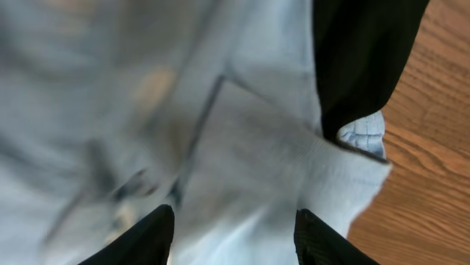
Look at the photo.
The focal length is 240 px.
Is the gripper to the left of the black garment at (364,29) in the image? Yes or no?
yes
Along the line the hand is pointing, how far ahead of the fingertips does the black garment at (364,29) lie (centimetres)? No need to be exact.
about 4 cm
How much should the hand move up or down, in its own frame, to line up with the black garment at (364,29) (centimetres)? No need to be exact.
up: 7 cm
